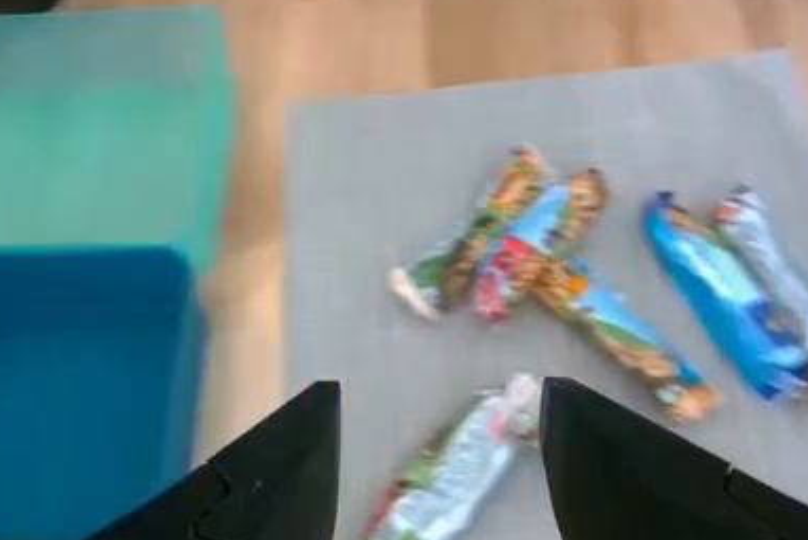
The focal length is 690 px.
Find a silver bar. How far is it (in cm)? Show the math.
Location: (447, 479)
Edges: (423, 452), (480, 510)
Apparent size = sqrt((480 - 423)**2 + (510 - 452)**2) = 81 px
True size ~ 4.2 cm
Distance from the camera = focal length * true size / apparent size = 690 * 4.2 / 81 = 35.8 cm
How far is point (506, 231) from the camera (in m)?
0.417
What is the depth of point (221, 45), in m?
0.471
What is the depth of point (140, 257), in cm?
38.9
